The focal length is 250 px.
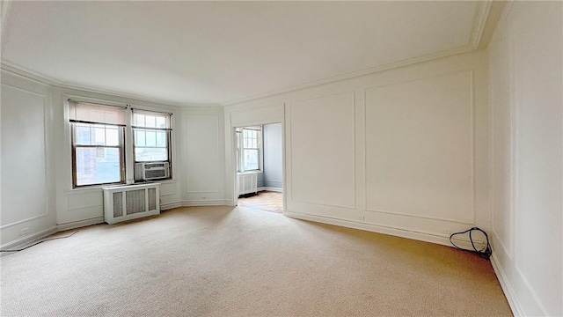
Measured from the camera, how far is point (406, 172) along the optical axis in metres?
3.68

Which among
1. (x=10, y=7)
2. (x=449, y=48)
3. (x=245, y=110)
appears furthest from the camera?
(x=245, y=110)

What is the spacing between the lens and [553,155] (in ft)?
4.71

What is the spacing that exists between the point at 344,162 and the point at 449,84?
185 cm

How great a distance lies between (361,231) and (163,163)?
4.65 m

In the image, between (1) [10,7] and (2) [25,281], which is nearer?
(1) [10,7]

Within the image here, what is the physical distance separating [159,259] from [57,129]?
326 cm

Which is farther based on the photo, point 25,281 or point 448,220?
point 448,220

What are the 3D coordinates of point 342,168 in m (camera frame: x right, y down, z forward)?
(1.06, 0.18, 4.32)

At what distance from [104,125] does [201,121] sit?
6.63ft

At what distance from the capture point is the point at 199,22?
8.05 feet

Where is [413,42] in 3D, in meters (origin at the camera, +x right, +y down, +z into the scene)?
(1.59, -1.39, 2.99)

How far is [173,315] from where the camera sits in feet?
6.56

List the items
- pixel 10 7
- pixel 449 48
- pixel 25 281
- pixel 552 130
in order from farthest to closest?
pixel 449 48 → pixel 25 281 → pixel 10 7 → pixel 552 130

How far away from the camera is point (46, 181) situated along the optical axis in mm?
4195

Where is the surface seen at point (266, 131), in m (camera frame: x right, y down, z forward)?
(-0.54, -0.94, 8.70)

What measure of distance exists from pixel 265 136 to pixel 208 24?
6.27m

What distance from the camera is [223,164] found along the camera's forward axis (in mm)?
6309

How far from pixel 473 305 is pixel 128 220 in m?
5.48

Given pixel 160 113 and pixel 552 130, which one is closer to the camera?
pixel 552 130

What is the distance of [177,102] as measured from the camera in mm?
6004

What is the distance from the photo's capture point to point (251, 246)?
345 cm

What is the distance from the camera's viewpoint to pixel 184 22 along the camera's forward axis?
2449 millimetres
